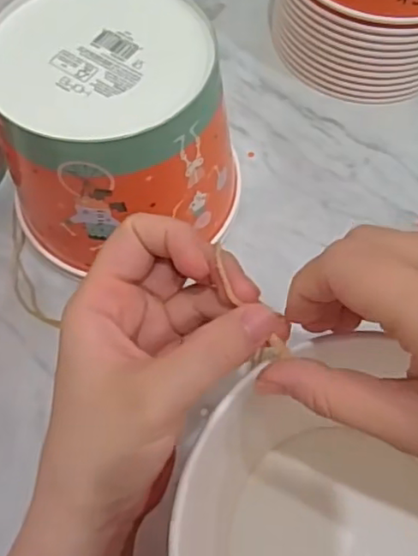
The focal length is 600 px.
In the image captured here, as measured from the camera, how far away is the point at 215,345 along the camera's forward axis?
236 millimetres

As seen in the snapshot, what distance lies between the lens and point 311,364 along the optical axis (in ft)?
0.765

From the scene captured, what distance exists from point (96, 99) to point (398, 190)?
0.249 metres

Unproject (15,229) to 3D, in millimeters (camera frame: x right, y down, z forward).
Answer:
(-139, -37, 446)

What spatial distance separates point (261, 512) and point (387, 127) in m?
0.306

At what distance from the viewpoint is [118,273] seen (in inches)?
10.30

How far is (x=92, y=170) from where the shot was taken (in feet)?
1.067

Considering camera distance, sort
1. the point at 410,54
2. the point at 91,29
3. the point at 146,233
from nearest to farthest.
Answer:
the point at 146,233 < the point at 91,29 < the point at 410,54

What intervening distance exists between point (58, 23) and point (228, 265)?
19.9 cm

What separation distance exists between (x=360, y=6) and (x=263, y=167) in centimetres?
13.9

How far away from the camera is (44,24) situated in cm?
35.0

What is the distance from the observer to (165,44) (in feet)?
1.120

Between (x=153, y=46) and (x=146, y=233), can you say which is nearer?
(x=146, y=233)

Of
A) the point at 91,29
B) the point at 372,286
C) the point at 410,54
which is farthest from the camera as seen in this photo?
the point at 410,54

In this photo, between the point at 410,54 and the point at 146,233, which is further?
the point at 410,54

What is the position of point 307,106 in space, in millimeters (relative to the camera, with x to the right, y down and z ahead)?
(84, -146, 493)

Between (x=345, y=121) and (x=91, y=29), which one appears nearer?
(x=91, y=29)

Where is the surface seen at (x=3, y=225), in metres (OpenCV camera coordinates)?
(-0.148, -0.040, 0.448)

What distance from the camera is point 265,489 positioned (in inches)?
14.44

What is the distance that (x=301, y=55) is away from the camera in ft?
1.603

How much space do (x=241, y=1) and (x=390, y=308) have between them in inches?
17.29

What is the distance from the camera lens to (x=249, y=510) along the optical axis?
36.4cm

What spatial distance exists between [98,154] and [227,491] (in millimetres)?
188
